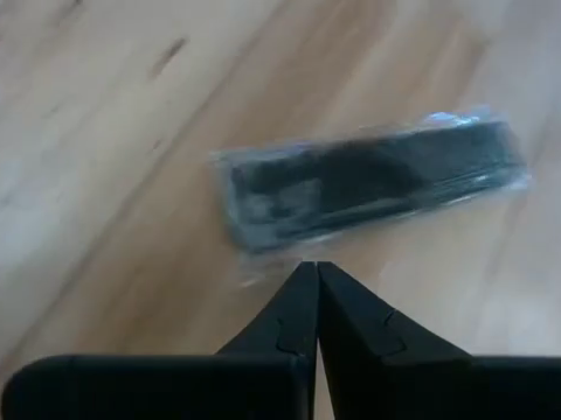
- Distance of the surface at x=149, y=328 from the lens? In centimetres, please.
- 10.0 cm
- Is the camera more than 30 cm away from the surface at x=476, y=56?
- no
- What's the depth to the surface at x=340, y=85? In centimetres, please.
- 13.5 cm
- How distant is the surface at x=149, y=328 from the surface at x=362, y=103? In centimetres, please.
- 10.3 cm
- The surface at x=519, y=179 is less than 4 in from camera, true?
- no
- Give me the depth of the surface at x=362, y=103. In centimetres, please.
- 13.8 cm
